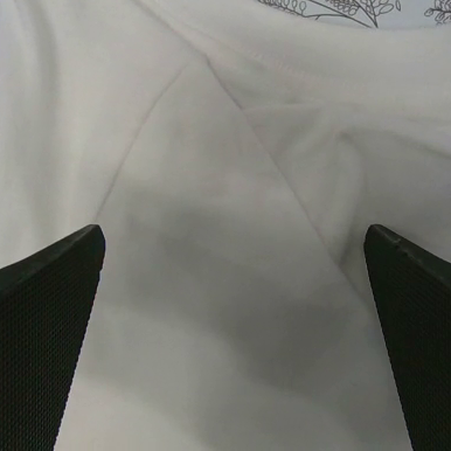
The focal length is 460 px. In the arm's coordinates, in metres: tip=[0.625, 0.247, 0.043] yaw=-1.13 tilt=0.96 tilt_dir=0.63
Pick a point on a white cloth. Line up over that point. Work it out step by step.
White cloth: at (235, 136)
Spot straight below the gripper: (248, 231)
Gap right in the picture: about -0.004 m
Gap up in the picture: about 0.035 m
Picture right, in the arm's axes = (cos(yaw), sin(yaw)) = (cos(-1.13), sin(-1.13)) = (0.427, -0.904)
Picture up, in the arm's axes = (-sin(yaw), cos(yaw)) = (0.904, 0.427)
Move = gap right * picture right + gap up * picture up = -0.004 * (0.427, -0.904) + 0.035 * (0.904, 0.427) = (0.030, 0.019) m
New position = tip + move = (0.625, 0.247) + (0.030, 0.019) = (0.655, 0.266) m
Distance to move = sqrt(0.030^2 + 0.019^2) = 0.036 m
Already lined up (within 0.02 m)? 0.036 >= 0.02, so no
